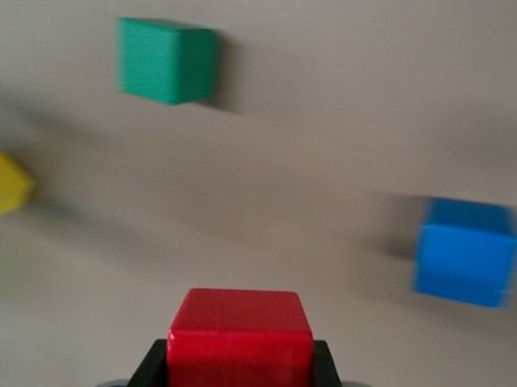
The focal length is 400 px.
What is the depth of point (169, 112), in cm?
33.8
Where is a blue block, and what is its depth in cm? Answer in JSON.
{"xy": [469, 245], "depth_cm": 23.0}
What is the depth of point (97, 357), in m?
0.54
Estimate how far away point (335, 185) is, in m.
0.30
